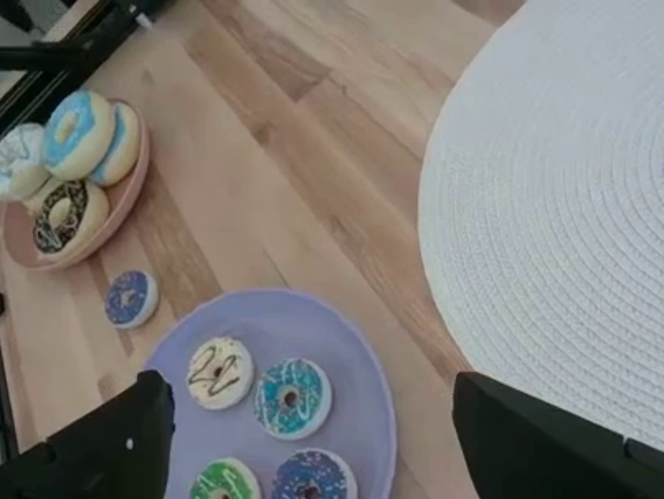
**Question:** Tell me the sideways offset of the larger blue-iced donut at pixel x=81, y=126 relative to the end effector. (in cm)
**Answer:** left by 17.2 cm

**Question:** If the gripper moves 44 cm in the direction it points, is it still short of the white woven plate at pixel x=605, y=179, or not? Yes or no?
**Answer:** no

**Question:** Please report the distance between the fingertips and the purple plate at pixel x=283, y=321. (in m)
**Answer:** 0.243 m

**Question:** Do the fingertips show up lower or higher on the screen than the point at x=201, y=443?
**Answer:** higher

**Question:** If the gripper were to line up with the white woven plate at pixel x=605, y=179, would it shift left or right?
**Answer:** right

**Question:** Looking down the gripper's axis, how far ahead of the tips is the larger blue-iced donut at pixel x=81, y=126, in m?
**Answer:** 0.397 m

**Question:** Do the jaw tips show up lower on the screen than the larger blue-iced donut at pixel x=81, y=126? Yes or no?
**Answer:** yes

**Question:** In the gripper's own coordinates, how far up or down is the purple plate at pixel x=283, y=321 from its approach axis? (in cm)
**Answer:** down by 8.2 cm

